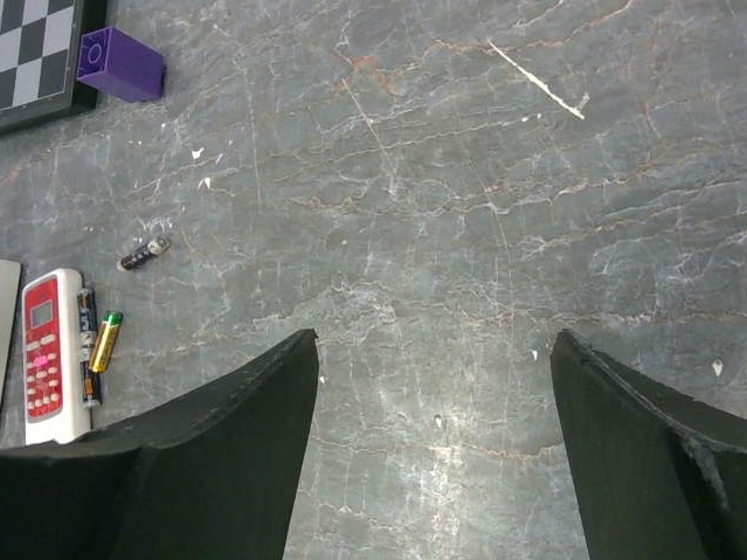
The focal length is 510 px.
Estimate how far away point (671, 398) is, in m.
0.094
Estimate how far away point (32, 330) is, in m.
0.368
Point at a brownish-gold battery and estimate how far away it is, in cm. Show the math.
Position in the image: (112, 318)
Endpoints: (96, 372), (114, 312)
Span in pixels = √((114 − 96)² + (372 − 312)²) = 63 px
Actual span ≈ 4.4 cm
Depth = focal length × actual span ÷ span in pixels = 510 × 4.4 ÷ 63 = 35.6 cm
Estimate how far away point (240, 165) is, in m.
0.321
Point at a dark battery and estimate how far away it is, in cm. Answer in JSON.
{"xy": [144, 254], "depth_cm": 33.9}
